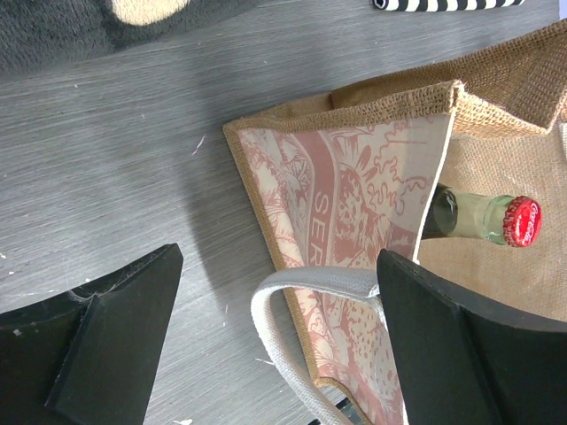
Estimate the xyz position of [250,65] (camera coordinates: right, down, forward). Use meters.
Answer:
(-0.034, -0.151, 0.352)

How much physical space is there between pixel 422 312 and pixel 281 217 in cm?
26.3

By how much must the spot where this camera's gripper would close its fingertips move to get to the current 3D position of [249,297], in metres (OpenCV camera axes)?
(-0.036, 0.076, 0.235)

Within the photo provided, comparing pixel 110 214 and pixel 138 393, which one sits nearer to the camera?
pixel 138 393

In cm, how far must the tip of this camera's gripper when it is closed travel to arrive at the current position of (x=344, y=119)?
8.6

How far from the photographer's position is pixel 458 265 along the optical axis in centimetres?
35.9

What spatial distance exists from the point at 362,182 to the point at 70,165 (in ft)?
0.80

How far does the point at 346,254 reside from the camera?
224mm

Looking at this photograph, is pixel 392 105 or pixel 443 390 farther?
pixel 392 105

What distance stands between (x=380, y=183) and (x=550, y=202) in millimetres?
178

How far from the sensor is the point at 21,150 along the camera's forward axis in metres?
0.28

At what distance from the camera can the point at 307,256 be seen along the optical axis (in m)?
0.28

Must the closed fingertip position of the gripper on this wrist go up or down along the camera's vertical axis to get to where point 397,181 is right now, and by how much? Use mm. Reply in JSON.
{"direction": "up", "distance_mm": 33}

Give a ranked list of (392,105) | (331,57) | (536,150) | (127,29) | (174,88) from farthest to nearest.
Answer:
(331,57) → (174,88) → (536,150) → (127,29) → (392,105)

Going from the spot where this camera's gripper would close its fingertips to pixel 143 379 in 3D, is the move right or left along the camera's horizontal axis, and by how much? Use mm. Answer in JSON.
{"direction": "left", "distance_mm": 43}

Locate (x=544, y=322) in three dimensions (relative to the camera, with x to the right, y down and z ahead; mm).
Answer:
(55, 23, 73)

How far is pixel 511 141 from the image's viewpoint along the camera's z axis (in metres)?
0.26

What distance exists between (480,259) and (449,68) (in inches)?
7.75

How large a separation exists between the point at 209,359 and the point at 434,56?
18.69 inches

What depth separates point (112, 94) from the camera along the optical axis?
29.9cm

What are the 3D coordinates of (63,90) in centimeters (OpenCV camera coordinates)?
(-18.1, -10.1, 28.3)

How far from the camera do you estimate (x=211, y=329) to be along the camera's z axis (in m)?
0.37

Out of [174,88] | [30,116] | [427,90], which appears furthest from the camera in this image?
[174,88]

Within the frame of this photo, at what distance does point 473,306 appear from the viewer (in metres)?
0.08

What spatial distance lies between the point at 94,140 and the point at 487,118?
0.29 meters

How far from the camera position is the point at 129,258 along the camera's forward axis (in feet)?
1.06
